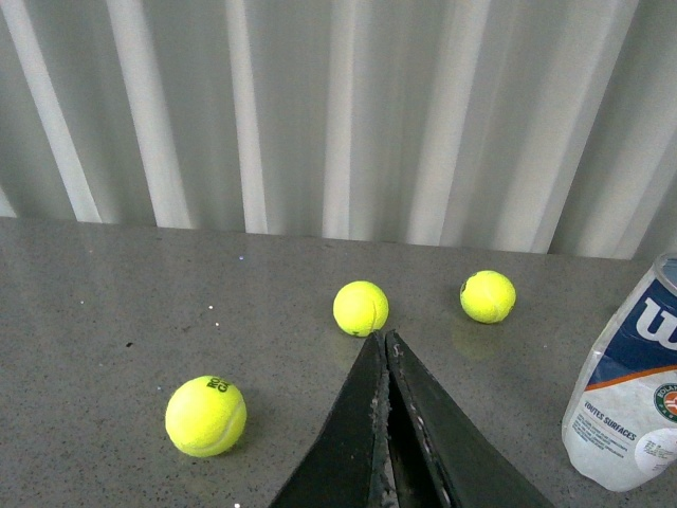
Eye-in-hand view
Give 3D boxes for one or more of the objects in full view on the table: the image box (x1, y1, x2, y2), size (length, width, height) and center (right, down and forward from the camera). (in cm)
1. yellow tennis ball: [165, 376, 246, 457]; [6.5, 4.5, 6.4]; [-11.4, 14.9, 36.3] cm

